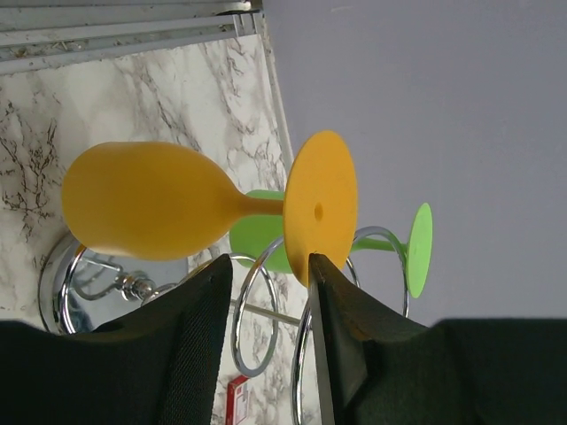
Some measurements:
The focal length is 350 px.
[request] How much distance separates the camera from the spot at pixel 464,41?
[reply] 41.7 cm.
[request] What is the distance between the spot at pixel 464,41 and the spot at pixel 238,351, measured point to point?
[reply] 43.3 cm.
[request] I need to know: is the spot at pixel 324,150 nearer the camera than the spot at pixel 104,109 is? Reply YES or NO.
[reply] YES.
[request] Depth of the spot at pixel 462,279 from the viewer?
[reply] 56.8 cm.
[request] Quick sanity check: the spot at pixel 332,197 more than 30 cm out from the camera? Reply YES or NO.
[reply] NO.
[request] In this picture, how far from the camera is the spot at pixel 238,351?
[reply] 23.2 cm.
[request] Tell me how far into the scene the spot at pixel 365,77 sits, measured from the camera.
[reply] 49.6 cm.
